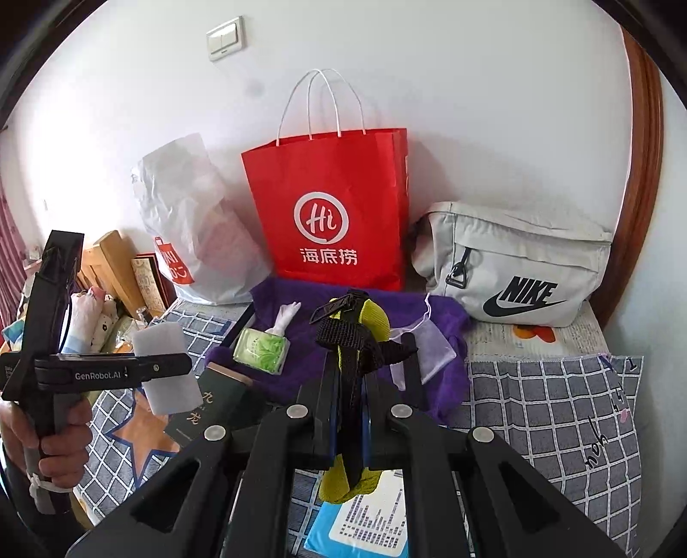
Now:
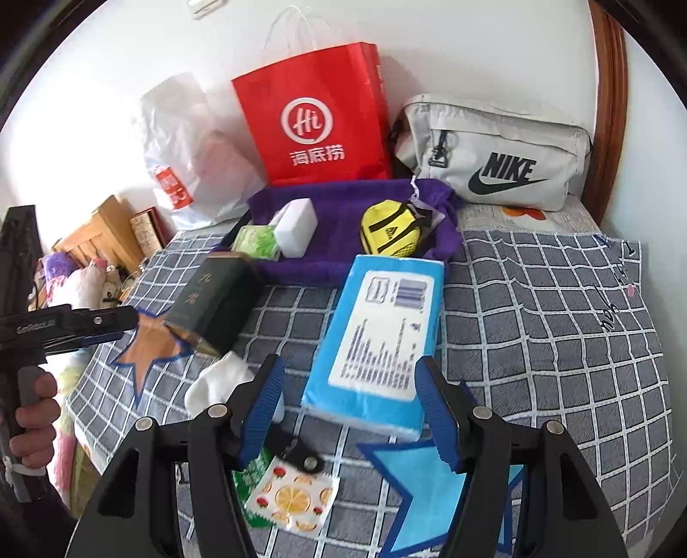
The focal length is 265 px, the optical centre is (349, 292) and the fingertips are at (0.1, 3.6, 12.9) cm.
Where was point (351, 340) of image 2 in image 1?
[351, 504]
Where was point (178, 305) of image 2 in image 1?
[179, 419]
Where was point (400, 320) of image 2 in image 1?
[397, 491]
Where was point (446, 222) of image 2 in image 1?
[455, 361]
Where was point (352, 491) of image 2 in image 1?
out of view
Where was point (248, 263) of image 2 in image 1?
[250, 387]
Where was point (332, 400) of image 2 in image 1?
[331, 550]
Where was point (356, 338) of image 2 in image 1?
[355, 503]
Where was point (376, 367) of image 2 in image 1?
[371, 530]
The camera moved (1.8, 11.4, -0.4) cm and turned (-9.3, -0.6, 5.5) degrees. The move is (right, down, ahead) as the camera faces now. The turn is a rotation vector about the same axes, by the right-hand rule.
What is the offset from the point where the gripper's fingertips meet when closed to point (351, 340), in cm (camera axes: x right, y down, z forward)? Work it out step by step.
In image 1: (351, 504)
Lens distortion: too large to triangulate
Estimated depth ≈ 20.5 cm
Right of the camera = (x - centre x) * depth / focal length = (351 - 349) * 20.5 / 265 = 0.2 cm
Down from the camera = (y - centre y) * depth / focal length = (340 - 292) * 20.5 / 265 = 3.7 cm
From the fingertips = (right, down, depth) - fingertips = (0.2, 3.7, 20.5) - (0.1, 3.6, 12.9) = (0.1, 0.1, 7.6) cm
If I closed now, would that point be between the fingertips? no
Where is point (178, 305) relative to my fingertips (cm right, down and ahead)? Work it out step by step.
In image 1: (179, 419)
Lens distortion: too large to triangulate
Estimated depth ≈ 26.9 cm
Right of the camera ≈ -20.5 cm
Down from the camera ≈ 1.6 cm
From the fingertips = (right, down, depth) - fingertips = (-20.5, 1.6, 26.9) - (0.1, 3.6, 12.9) = (-20.6, -2.0, 14.0) cm
If I closed now, would that point be between the fingertips? no
